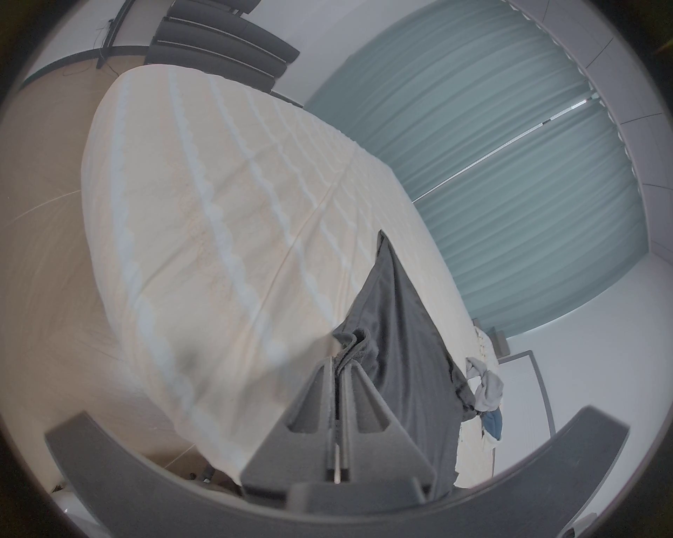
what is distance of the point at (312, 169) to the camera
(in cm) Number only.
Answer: 30.5
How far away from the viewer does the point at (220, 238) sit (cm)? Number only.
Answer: 13.6
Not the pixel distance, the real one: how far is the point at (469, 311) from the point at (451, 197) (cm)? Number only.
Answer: 110.2
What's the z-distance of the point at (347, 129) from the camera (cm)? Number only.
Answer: 152.5
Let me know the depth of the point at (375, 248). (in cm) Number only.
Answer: 34.1
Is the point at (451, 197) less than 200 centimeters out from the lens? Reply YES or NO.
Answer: YES
